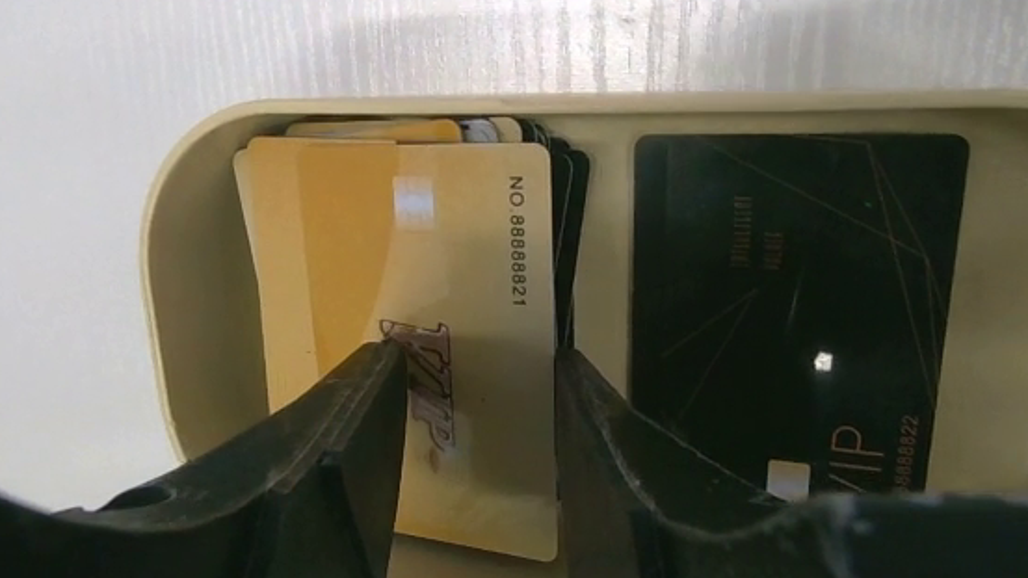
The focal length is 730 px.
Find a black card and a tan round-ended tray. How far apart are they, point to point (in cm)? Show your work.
Black card: pixel (796, 289), depth ≈ 14.7 cm
Tan round-ended tray: pixel (181, 307), depth ≈ 15.8 cm
Difference in the image plane ≈ 13.0 cm
Depth difference = 15.8 − 14.7 = 1.1 cm
Total distance = √(difference in the image plane² + depth difference²) = √(13.0² + 1.1²) = 13.0 cm
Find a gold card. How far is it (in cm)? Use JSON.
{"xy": [348, 270], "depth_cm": 15.1}
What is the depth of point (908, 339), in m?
0.14
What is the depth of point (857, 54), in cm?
13.9
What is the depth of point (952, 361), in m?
0.14
